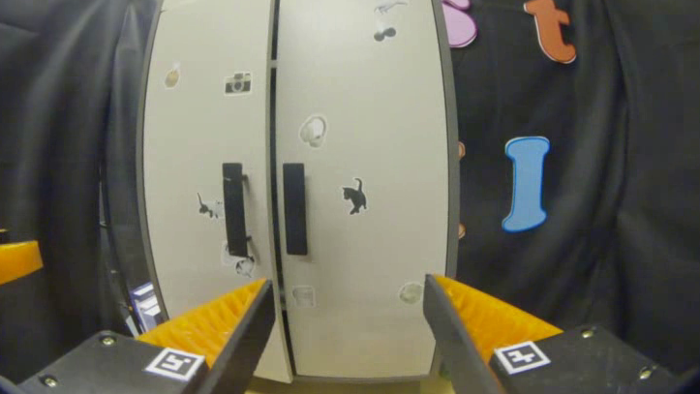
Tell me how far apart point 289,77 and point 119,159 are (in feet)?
2.57

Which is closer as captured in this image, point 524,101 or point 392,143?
point 392,143

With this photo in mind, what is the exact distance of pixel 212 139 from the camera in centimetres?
41.9

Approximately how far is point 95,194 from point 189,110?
2.422ft

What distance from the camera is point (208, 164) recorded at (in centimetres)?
42.6

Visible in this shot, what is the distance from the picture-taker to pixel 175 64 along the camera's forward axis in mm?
410

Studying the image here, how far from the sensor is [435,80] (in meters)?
0.43

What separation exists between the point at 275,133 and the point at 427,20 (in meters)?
0.32

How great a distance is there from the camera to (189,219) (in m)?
0.45

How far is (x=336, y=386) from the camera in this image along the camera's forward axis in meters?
0.58

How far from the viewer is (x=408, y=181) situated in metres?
0.46

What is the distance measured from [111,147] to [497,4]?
4.466 feet

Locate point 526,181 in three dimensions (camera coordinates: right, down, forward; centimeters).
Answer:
(52.4, -3.5, 81.8)

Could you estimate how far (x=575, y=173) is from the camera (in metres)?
0.80

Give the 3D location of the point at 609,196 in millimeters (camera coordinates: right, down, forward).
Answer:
(886, 40, 793)

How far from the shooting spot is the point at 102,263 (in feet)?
2.79

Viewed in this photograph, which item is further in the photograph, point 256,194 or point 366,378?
point 366,378

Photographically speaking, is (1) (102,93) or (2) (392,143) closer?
(2) (392,143)

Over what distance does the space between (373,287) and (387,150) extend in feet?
0.82

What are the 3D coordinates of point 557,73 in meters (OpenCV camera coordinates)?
(0.653, -0.406, 0.734)

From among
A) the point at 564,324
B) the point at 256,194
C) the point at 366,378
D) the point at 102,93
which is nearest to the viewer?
the point at 256,194

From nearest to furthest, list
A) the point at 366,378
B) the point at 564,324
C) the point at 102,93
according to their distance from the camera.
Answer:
the point at 366,378
the point at 102,93
the point at 564,324

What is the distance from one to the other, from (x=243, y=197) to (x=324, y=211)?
0.12 meters
